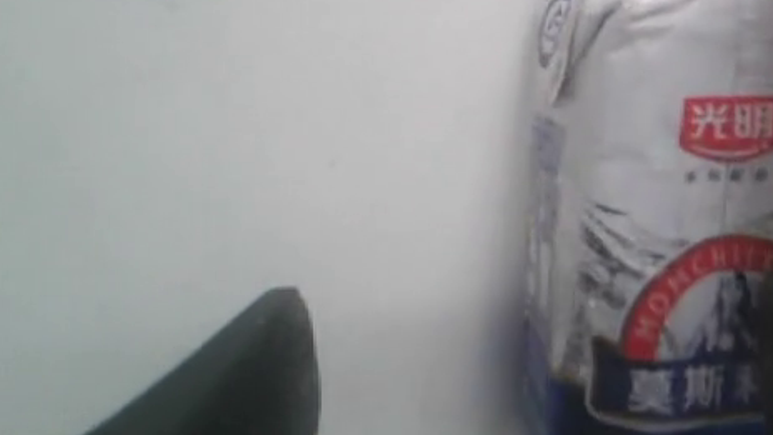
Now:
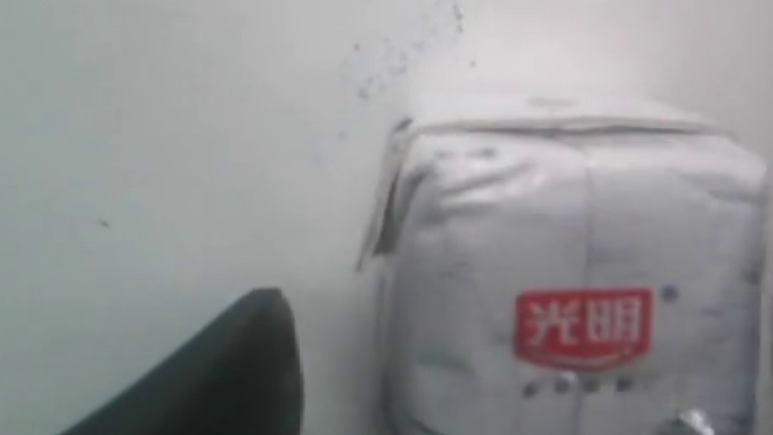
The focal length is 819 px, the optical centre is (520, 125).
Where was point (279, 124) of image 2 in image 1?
out of view
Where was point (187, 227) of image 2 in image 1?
[31, 57]
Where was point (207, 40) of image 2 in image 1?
out of view
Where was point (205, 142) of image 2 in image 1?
out of view
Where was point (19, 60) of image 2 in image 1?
out of view
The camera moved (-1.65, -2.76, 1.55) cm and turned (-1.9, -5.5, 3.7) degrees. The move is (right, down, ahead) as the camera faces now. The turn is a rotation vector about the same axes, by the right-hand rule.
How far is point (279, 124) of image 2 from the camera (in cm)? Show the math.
Same point in image 1: out of view, so can't triangulate
Estimated depth: about 13.1 cm
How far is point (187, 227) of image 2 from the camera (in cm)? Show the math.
Same point in image 1: (31, 57)
Lens distortion: small
Corrected for the turn = (31, 57) rotated by (1.9, 5.5, -3.7) degrees = (127, 61)
Parallax in y = 61 - 227 = -166 px
Pixels from centre = 61 - 125 = -64 px
Depth = (focal length * move down - pixels from centre * move ahead) / parallax = (819 * (-2.76) - (-64) * 1.55) / (-166) = (-2260.44 - (-99.2)) / (-166) = -2161.24 / (-166) = 13.0 cm
